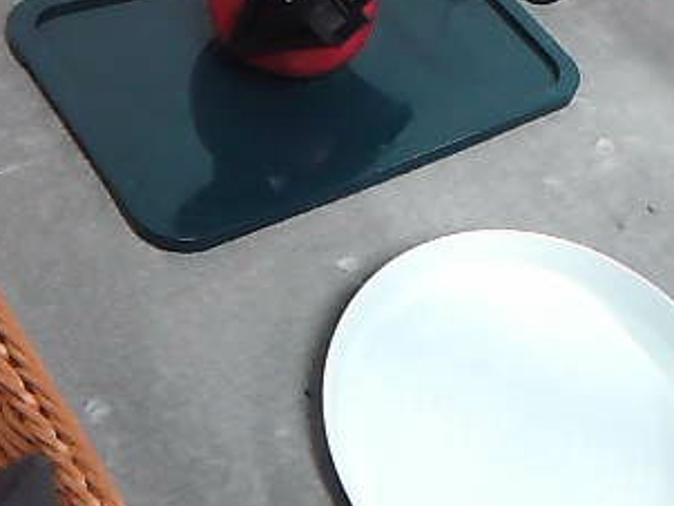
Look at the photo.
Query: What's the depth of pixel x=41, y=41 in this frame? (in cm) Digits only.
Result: 50.5
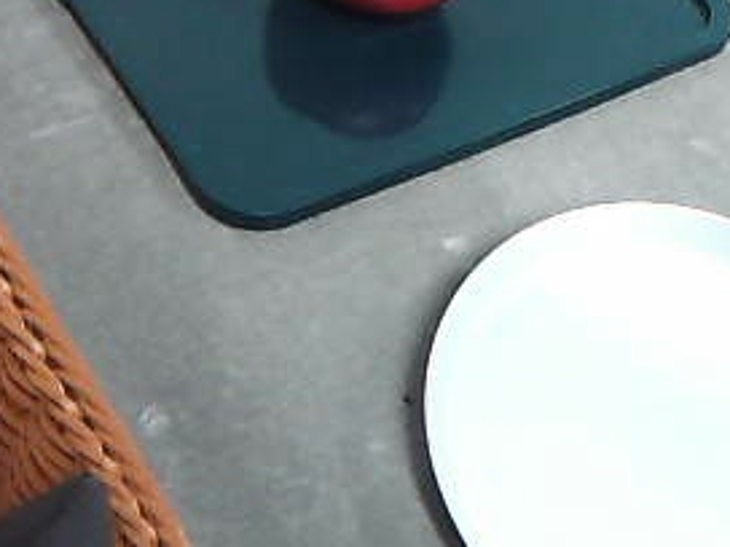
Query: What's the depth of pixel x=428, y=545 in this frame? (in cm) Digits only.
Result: 38.8
